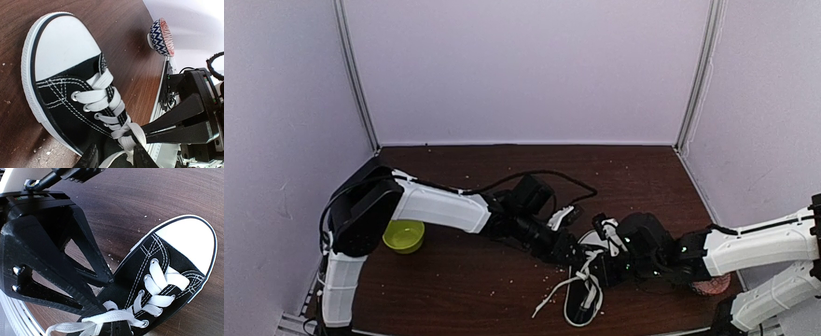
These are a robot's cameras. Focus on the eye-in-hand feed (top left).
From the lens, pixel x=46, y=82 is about 3 inches away.
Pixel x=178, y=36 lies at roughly 17 inches from the camera.
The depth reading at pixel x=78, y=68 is 4 inches.
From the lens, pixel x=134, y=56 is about 10 inches away.
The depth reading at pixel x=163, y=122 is 4 inches.
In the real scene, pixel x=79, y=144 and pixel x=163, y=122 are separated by 3 inches, point to point.
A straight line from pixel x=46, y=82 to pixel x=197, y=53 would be 24 inches long.
